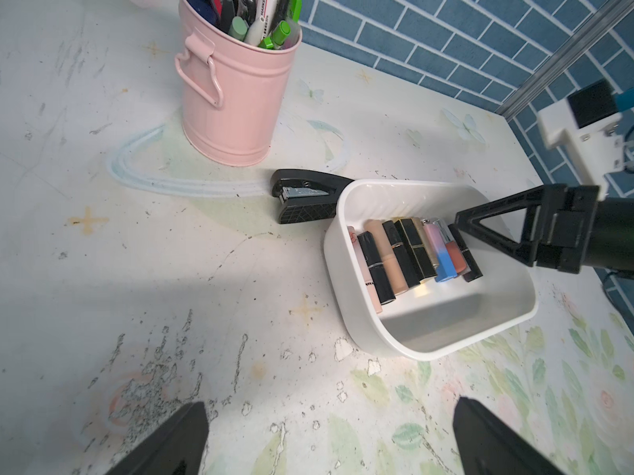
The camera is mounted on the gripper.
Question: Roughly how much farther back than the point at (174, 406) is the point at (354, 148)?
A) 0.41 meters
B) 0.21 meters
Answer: B

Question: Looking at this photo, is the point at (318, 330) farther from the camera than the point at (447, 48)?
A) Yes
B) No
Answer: B

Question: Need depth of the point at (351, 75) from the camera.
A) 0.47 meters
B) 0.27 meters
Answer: A

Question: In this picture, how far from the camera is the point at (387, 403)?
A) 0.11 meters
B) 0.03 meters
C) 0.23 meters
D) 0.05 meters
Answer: C

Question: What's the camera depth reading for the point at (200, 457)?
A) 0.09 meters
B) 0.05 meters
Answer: A

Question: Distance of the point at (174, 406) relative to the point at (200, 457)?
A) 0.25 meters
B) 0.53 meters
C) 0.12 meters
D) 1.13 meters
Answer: C

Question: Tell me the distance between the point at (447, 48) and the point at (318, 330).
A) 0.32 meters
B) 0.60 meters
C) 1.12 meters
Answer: B

